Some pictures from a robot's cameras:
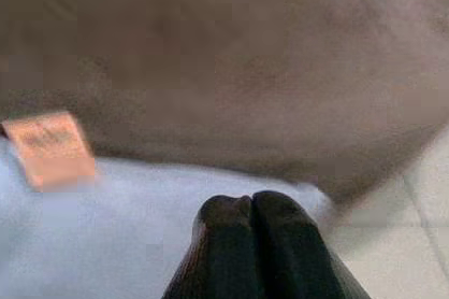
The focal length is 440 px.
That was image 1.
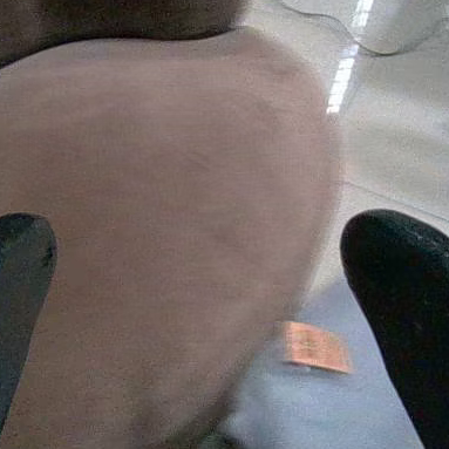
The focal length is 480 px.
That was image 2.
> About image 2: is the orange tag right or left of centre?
right
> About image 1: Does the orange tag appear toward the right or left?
left
